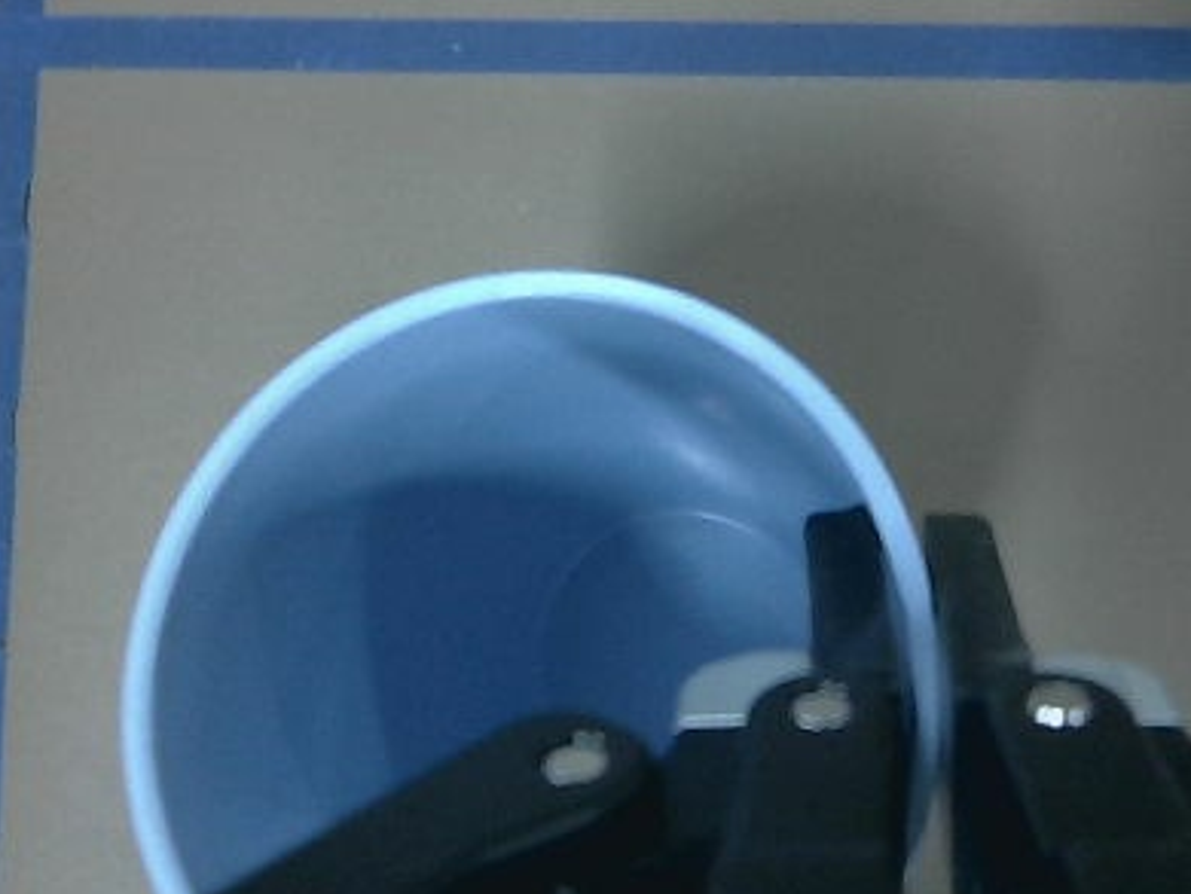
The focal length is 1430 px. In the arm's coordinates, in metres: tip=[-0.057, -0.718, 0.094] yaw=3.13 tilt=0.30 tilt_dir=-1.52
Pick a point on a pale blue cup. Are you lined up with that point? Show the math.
Pale blue cup: at (413, 578)
Spot straight below the gripper: (903, 612)
Error right in the image ≈ -0.064 m
Error up in the image ≈ 0.001 m
Image right, in the arm's axes = (cos(yaw), sin(yaw)) = (cos(3.13), sin(3.13)) = (-1.000, 0.012)
Image up, in the arm's axes = (-sin(yaw), cos(yaw)) = (-0.012, -1.000)
Move = error right · image right + error up · image up = -0.064 · (-1.000, 0.012) + 0.001 · (-0.012, -1.000) = (0.064, -0.002) m
New position = tip + move = (-0.057, -0.718) + (0.064, -0.002) = (0.007, -0.720) m
Distance to move = √(0.064² + (-0.002)²) = 0.064 m
Lined up (within 0.02 m)? 0.064 ≥ 0.02, so no
